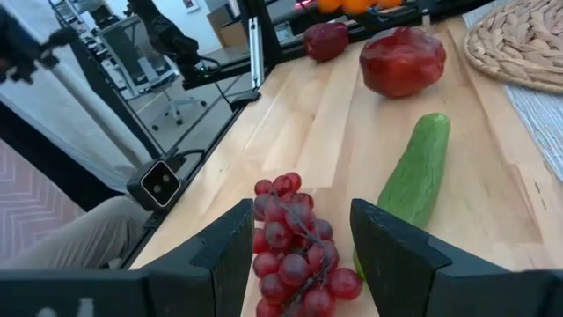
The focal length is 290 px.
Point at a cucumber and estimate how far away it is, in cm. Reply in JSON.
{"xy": [409, 172], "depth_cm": 20.6}
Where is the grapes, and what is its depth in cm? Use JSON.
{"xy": [295, 248], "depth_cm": 19.4}
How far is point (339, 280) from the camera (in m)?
0.164
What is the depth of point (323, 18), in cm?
72.3
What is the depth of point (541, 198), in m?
0.186
